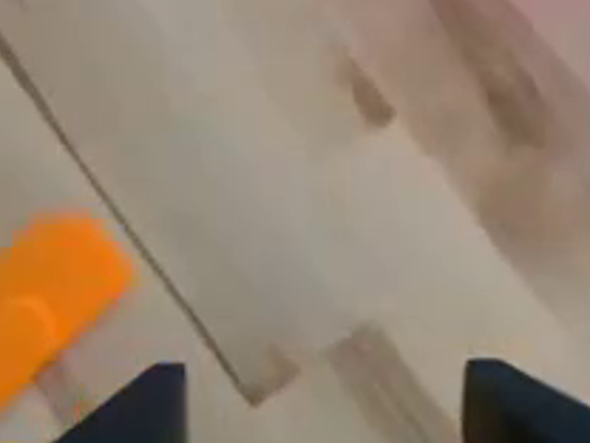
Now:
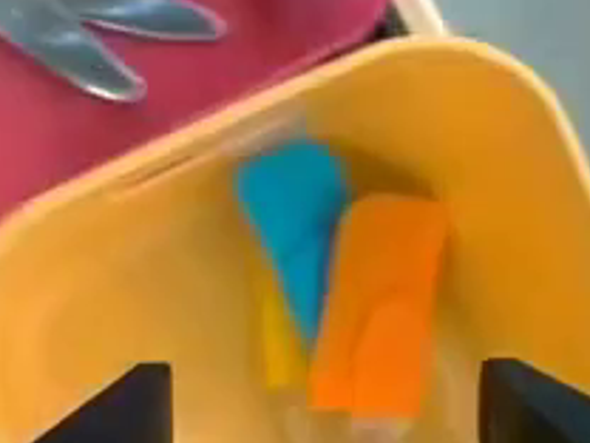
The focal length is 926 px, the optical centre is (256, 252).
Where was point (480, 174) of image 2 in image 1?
out of view
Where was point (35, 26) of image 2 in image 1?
out of view
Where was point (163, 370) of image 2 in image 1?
on the gripper
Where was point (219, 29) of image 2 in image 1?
out of view
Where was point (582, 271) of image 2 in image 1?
out of view
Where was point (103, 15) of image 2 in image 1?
out of view
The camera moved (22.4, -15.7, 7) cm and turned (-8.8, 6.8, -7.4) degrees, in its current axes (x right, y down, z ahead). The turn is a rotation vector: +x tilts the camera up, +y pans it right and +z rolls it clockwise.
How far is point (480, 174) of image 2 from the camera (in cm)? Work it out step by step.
In image 1: out of view, so can't triangulate
Estimated depth: about 22.9 cm
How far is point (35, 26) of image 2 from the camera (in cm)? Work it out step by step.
In image 1: out of view, so can't triangulate
Estimated depth: about 24.5 cm
